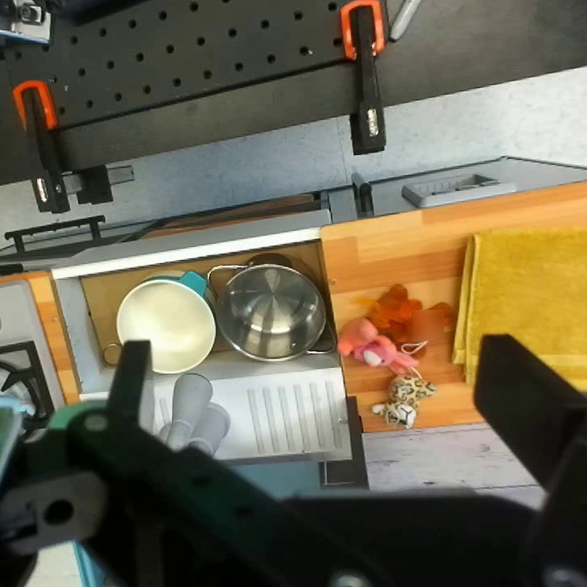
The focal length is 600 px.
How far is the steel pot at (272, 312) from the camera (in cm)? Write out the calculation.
Real size ≈ 12.2 cm
Edge pixels: (263, 264), (278, 360)
Size in pixels = √((278 - 263)² + (360 - 264)²) = 97 px
Depth = focal length × real size / size in pixels = 600 × 12.2 / 97 = 75.5 cm
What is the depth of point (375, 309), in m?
0.648
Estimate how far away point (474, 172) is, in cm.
104.3
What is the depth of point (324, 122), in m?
1.172
